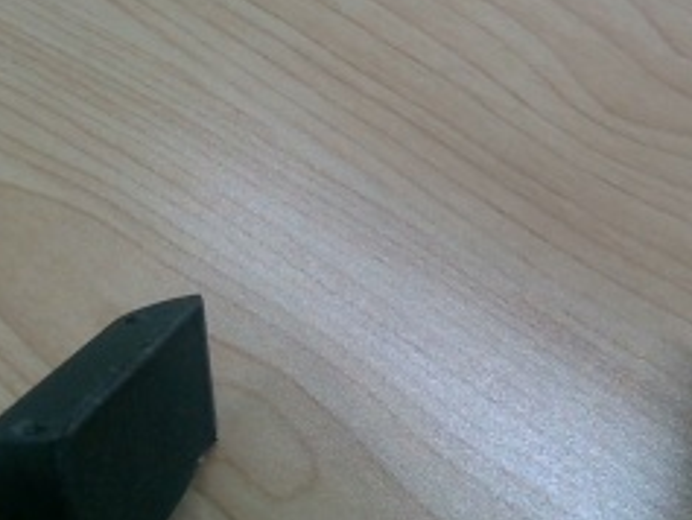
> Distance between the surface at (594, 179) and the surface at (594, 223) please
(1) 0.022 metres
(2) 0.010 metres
(2)
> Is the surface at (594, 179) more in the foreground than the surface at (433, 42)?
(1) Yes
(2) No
(1)
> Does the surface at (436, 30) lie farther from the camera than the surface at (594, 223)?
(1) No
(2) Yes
(2)
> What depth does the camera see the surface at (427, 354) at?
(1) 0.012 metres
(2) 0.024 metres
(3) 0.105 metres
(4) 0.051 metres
(3)
